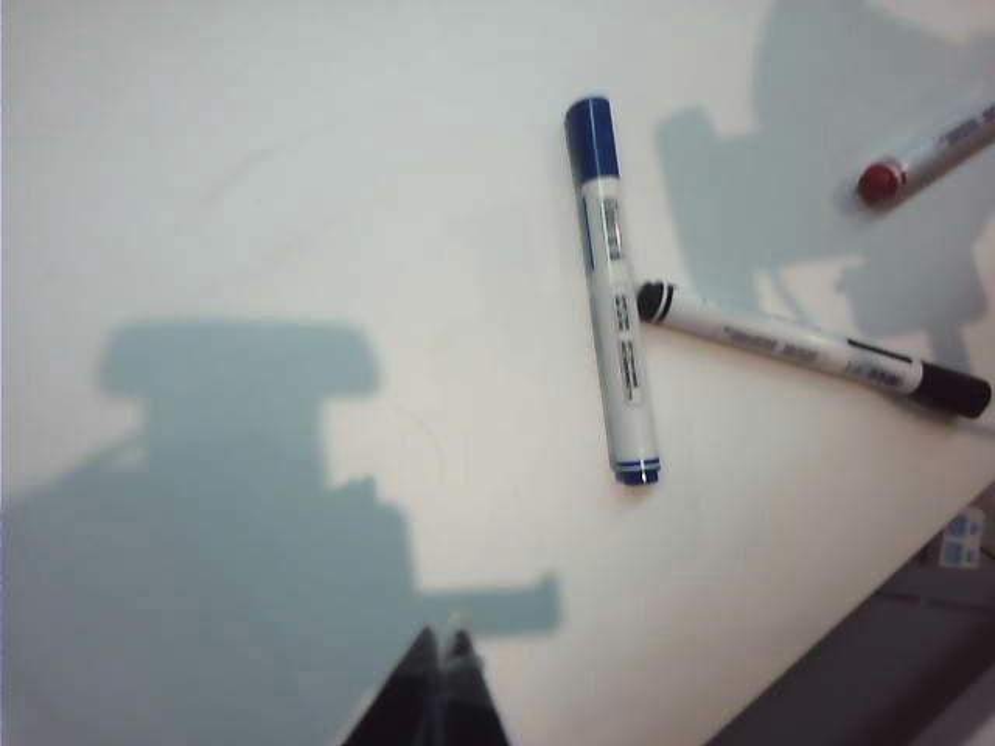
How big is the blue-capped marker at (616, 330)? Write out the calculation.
True size ≈ 14.2 cm
Edge pixels: (583, 100), (638, 483)
Size in pixels = √((638 - 583)² + (483 - 100)²) = 387 px
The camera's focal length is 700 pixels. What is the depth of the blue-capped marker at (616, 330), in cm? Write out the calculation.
Depth = focal length × true size / size in pixels = 700 × 14.2 / 387 = 25.7 cm
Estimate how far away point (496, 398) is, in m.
0.258
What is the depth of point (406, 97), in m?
0.264
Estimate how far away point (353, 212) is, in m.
0.256
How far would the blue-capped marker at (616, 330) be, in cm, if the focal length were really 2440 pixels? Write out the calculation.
Depth = focal length × true size / size in pixels = 2440 × 14.2 / 387 = 89.5 cm
